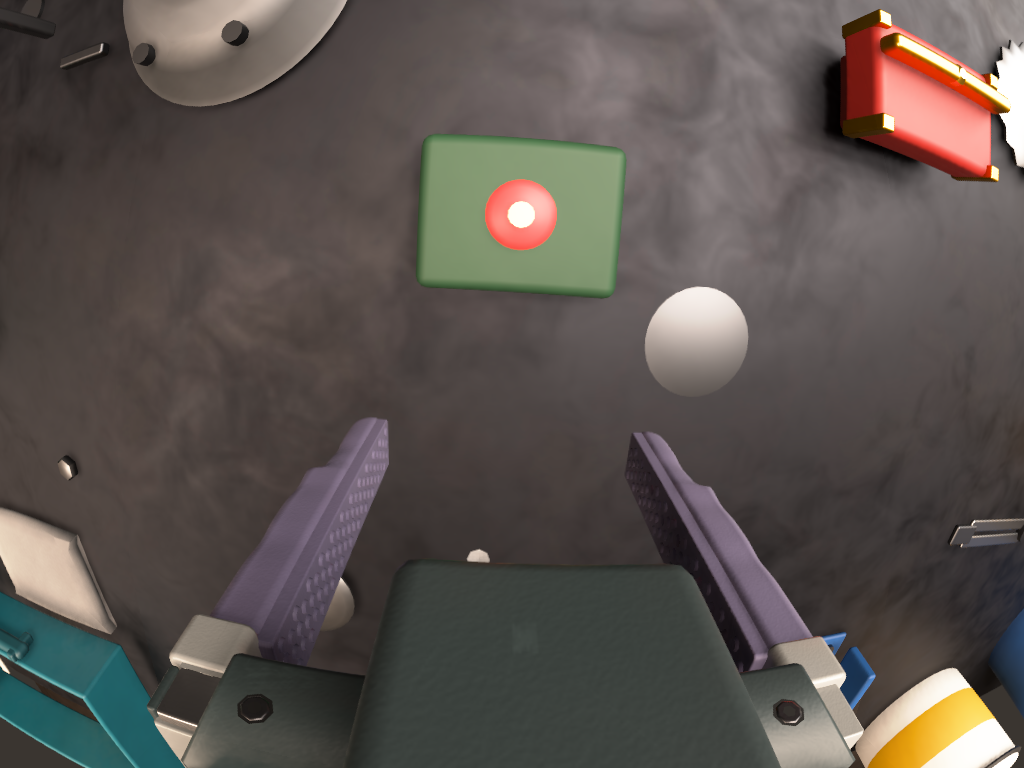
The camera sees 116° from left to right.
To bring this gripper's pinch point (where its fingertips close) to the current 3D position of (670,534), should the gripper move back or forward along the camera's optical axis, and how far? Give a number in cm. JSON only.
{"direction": "back", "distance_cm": 4.7}

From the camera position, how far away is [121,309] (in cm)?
33.9

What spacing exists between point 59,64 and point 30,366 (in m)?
0.302

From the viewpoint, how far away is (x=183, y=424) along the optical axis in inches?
14.70

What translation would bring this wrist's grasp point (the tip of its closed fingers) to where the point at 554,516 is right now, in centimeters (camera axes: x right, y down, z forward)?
(3.6, 8.7, 23.6)

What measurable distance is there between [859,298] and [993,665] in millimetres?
924

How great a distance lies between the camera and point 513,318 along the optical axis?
13.83 inches

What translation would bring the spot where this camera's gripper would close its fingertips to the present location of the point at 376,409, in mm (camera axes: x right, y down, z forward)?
(-101, -2, 204)

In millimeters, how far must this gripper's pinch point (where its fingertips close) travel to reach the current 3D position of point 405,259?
213

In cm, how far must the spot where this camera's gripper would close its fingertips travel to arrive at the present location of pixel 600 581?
12.2

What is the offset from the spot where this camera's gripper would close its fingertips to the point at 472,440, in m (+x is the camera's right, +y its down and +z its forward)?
(-0.029, 0.021, 0.213)

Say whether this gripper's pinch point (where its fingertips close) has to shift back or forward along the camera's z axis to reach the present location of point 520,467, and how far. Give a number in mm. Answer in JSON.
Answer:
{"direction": "forward", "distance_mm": 221}

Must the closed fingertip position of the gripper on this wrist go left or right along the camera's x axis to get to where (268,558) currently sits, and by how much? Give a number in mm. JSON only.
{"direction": "left", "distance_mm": 48}

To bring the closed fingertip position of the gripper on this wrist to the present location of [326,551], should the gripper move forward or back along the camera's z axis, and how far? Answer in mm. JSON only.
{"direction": "back", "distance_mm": 68}

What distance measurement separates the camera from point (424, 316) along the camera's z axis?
0.350 meters

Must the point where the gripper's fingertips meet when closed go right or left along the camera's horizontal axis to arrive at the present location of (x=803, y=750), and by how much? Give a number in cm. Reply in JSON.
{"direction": "right", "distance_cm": 3.7}

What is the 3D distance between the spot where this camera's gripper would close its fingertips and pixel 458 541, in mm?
271

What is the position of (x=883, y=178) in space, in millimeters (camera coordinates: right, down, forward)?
(309, -171, 315)

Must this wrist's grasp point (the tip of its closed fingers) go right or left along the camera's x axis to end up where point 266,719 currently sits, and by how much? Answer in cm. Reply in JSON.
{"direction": "left", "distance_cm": 2.8}

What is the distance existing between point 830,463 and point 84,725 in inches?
46.13
